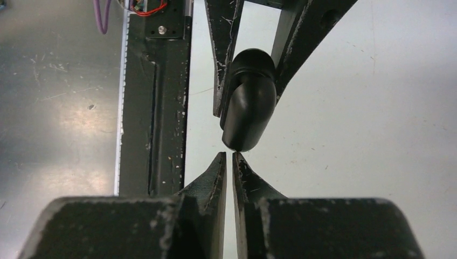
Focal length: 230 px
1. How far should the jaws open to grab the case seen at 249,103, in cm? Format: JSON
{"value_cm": 2.6}
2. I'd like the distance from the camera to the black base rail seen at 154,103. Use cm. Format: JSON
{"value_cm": 42.1}
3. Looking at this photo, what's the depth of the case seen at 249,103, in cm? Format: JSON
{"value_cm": 11.2}
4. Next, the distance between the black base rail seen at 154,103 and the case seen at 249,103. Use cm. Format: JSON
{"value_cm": 34.5}
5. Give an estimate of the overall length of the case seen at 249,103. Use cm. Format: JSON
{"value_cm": 5.7}
